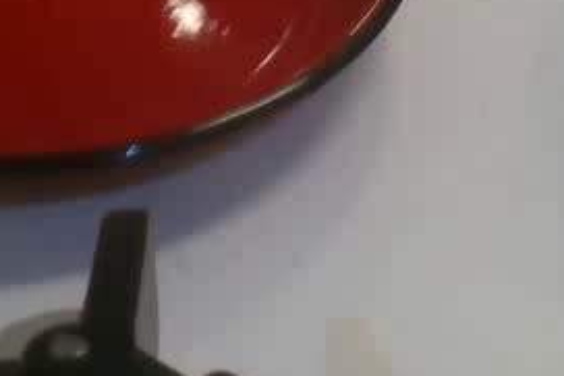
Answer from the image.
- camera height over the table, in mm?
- The lens's height over the table is 262 millimeters.
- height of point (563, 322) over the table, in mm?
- Measured up from the table, point (563, 322) is at 0 millimeters.
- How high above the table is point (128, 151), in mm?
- Measured up from the table, point (128, 151) is at 33 millimeters.
